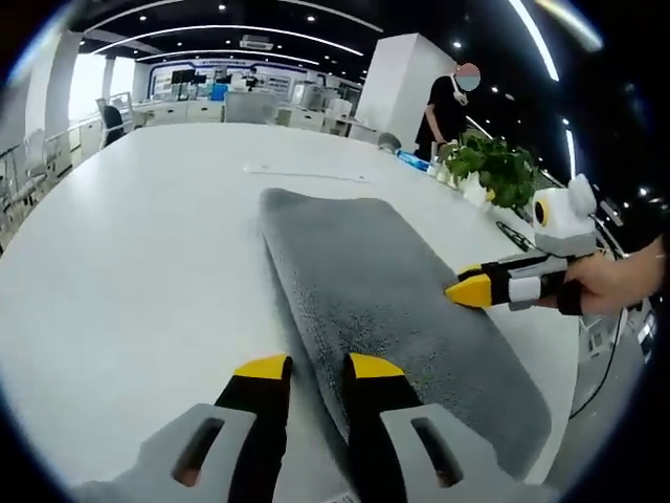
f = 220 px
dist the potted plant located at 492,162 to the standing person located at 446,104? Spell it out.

one hundred sixteen centimetres

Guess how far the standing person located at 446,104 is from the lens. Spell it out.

one hundred twenty-two centimetres

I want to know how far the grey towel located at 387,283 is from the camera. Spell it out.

eighteen centimetres

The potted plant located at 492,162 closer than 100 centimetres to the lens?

yes

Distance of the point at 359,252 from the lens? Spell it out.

twenty centimetres

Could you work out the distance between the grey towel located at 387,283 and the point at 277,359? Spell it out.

eleven centimetres

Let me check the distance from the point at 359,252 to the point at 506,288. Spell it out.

fourteen centimetres

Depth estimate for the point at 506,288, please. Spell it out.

fifteen centimetres

